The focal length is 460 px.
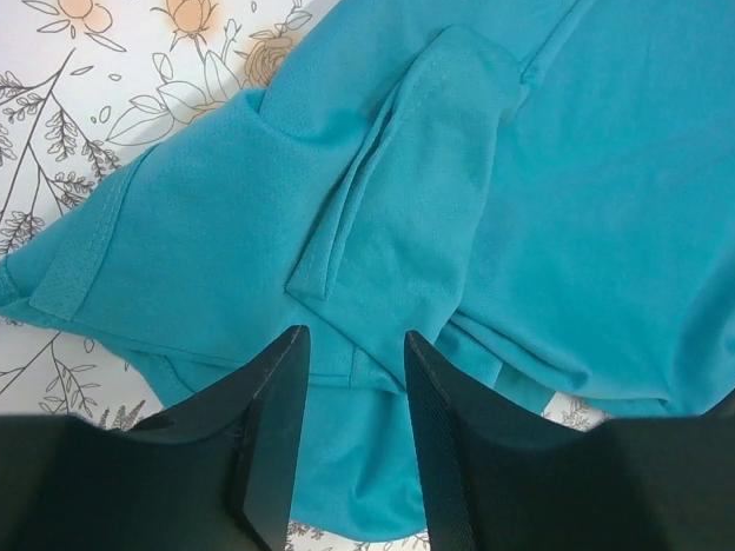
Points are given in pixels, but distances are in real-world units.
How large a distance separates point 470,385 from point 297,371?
5.0 centimetres

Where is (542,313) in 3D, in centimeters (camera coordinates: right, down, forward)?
(8.8, 1.9, 23.5)

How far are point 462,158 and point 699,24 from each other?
202 millimetres

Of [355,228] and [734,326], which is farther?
[734,326]

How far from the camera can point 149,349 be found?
0.582ft

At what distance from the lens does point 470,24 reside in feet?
0.696

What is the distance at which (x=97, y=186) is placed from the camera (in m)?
0.158

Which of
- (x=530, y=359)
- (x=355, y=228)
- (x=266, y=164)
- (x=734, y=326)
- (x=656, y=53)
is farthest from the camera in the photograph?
(x=734, y=326)

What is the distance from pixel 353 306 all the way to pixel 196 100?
10.6cm

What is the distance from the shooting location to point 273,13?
0.611ft

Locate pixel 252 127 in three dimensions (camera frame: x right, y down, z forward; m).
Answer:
(-0.039, -0.050, 0.155)

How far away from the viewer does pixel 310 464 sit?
0.225 metres

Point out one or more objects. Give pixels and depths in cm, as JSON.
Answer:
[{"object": "teal-blue cloth t-shirt", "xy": [578, 172], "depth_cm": 26.1}]

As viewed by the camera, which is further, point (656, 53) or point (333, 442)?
point (656, 53)

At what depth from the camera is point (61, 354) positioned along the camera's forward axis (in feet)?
0.584

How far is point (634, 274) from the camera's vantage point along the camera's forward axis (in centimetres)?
29.4

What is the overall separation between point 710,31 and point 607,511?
14.08 inches

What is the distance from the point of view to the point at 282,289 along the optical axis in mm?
188
